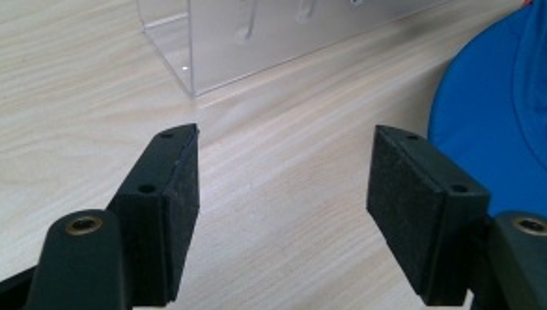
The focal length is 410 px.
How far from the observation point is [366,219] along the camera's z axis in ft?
0.604

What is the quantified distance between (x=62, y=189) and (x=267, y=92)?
11.3 cm

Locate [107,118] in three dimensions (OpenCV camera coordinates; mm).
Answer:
(-83, -18, 199)

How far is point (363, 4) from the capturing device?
0.236 metres

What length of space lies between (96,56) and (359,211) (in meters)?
0.164

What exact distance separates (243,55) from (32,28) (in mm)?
129

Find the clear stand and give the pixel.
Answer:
(284, 19)

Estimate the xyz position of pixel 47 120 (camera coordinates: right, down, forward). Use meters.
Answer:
(-0.110, -0.017, 0.194)

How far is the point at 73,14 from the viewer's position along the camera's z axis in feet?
0.792

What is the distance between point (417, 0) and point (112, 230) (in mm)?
263

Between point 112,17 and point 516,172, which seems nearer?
point 516,172

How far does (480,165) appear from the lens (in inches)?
7.34

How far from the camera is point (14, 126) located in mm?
189

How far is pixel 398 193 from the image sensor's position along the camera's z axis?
0.293ft

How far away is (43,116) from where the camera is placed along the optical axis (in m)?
0.195

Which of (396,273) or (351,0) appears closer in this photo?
(396,273)

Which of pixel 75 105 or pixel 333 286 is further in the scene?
pixel 75 105

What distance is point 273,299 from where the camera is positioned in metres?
0.157
